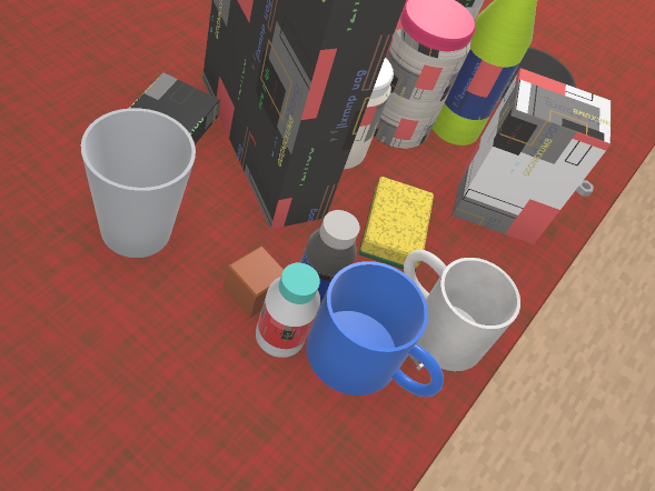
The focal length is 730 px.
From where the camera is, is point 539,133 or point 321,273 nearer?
point 321,273

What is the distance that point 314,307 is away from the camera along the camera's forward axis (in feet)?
1.887

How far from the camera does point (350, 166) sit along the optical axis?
0.757 metres

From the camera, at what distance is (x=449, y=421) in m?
0.620

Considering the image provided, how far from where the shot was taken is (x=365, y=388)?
0.604m

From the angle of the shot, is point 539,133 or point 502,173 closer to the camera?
point 539,133

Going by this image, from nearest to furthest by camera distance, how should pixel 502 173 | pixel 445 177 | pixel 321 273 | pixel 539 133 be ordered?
pixel 321 273
pixel 539 133
pixel 502 173
pixel 445 177

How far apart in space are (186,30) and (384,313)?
42.0 centimetres

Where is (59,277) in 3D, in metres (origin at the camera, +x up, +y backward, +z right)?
(-0.027, -0.615, -0.226)

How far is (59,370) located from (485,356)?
1.202 ft

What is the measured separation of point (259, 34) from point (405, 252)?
0.236m

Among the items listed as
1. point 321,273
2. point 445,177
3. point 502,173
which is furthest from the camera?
point 445,177

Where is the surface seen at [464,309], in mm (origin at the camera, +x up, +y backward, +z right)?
(-60, -685, 128)

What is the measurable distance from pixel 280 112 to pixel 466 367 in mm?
275

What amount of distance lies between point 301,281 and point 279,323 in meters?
0.042

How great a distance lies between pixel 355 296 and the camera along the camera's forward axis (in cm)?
63.7

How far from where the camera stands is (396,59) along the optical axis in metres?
0.719

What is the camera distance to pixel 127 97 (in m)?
0.754

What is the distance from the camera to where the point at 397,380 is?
60.8 cm

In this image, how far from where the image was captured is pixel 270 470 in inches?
22.06

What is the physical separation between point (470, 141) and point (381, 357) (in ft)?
1.175

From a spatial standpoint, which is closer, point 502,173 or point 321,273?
point 321,273

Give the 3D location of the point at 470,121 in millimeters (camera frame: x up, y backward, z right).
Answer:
(135, -799, 156)
